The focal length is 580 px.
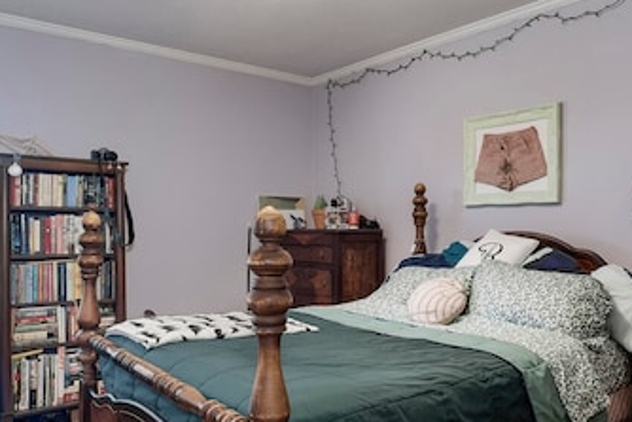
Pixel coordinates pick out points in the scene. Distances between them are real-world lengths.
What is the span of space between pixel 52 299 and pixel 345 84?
270cm

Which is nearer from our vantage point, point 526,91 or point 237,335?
point 237,335

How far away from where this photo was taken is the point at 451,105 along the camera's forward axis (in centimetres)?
388

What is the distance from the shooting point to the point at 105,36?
399cm

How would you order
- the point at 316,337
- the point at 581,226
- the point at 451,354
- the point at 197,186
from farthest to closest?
the point at 197,186, the point at 581,226, the point at 316,337, the point at 451,354

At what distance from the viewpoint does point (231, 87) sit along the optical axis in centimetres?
460

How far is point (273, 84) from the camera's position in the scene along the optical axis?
4.84 m

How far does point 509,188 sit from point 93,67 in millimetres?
2847

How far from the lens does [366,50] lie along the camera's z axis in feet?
14.0

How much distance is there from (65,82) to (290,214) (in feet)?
6.20

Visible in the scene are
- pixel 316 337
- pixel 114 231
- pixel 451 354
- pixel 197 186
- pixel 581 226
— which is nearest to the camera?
pixel 451 354

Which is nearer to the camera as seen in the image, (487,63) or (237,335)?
(237,335)

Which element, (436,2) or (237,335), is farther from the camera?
(436,2)

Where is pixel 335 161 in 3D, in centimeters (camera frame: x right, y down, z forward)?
(17, -41, 484)

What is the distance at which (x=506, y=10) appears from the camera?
11.4 ft

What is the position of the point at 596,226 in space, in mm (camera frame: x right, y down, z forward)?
(1540, 83, 3091)

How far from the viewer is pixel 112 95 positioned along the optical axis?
4.05 meters

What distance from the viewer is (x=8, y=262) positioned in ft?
10.9

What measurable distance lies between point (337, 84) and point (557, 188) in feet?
7.15

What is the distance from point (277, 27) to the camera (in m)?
3.77

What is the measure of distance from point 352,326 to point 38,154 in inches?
85.5

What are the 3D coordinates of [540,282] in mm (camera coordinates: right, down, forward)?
(1035, 332, 2608)

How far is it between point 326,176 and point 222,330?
2.67m
